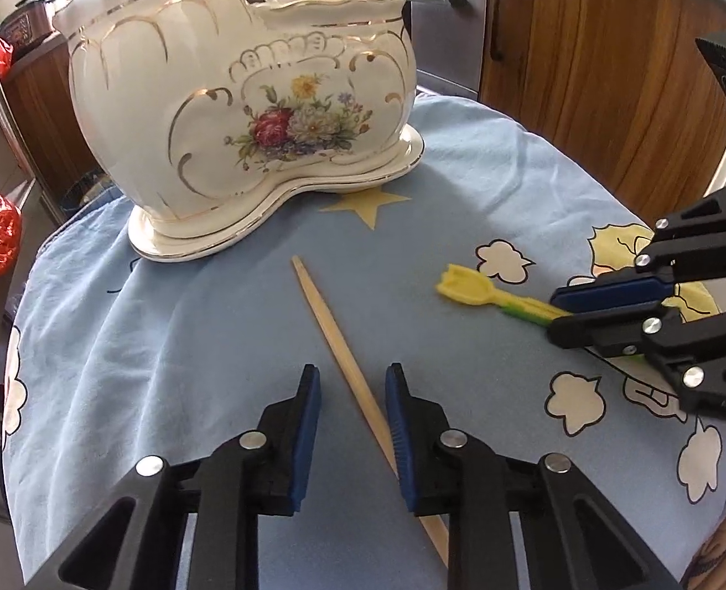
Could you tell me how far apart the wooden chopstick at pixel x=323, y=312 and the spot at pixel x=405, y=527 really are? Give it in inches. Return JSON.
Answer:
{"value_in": 3.6}
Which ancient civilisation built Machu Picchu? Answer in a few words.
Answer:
The Inca
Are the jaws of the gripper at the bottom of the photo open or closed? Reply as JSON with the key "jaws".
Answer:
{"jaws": "open"}
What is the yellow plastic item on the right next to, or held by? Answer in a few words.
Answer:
Another black gripper's jaws
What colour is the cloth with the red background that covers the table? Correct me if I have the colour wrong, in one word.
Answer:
Blue
